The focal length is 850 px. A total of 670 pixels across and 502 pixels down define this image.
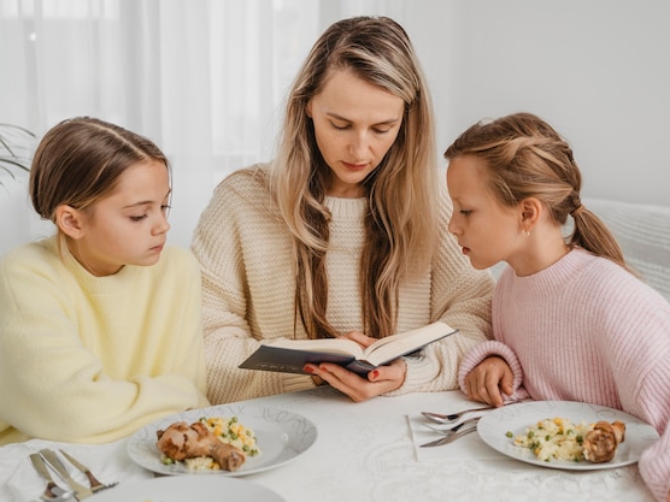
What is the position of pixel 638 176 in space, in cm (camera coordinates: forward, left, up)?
(279, -100, 25)

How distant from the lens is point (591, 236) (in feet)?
5.24

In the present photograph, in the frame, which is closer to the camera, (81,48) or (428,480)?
(428,480)

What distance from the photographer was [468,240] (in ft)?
5.22

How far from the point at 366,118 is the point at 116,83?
66.3 inches

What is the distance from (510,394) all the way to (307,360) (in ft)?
1.25

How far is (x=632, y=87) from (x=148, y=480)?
224cm

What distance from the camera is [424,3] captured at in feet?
11.6

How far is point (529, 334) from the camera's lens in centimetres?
158

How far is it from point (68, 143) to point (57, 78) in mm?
1722

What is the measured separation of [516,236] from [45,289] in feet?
2.71

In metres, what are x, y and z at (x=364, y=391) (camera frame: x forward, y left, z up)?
(1.51, -0.05, -0.25)

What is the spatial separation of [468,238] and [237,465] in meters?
0.66

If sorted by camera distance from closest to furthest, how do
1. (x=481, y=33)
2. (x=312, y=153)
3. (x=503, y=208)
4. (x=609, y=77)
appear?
(x=503, y=208), (x=312, y=153), (x=609, y=77), (x=481, y=33)

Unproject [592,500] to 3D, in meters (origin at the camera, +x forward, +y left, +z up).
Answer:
(1.13, -0.34, -0.33)

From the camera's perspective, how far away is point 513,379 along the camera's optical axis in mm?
1587

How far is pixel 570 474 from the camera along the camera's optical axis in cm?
119

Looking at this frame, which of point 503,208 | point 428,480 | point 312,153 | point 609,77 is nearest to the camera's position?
point 428,480

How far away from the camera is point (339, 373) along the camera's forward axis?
4.92 feet

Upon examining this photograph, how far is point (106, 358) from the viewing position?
5.03 ft

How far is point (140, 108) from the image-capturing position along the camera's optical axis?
3144mm

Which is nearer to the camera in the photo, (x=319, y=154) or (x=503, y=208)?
(x=503, y=208)

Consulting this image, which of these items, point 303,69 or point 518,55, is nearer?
point 303,69
